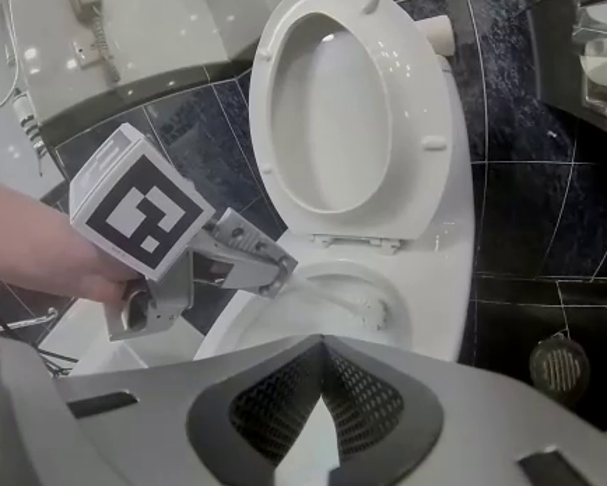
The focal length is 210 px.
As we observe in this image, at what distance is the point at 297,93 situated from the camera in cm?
32.0

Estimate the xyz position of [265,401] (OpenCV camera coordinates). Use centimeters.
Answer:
(-1.4, 5.6, 6.7)

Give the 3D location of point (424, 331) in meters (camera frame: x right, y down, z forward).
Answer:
(0.148, 0.112, 0.232)

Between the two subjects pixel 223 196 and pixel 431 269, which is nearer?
pixel 431 269

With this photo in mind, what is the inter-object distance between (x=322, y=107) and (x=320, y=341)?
0.359 metres

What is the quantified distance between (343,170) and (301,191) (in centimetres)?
8.5

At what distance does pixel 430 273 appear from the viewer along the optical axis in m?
0.289

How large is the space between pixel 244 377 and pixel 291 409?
3.2 centimetres

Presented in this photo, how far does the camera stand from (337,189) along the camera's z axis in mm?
378

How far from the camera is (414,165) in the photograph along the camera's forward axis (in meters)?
0.245

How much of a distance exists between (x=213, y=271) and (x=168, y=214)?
6.9 cm

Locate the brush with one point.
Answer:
(371,310)

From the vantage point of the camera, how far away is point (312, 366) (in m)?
0.097

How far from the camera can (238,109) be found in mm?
618

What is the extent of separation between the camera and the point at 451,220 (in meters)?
0.342

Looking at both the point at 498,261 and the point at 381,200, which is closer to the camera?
the point at 381,200

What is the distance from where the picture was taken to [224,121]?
1.922 ft

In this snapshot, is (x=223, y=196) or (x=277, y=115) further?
(x=223, y=196)
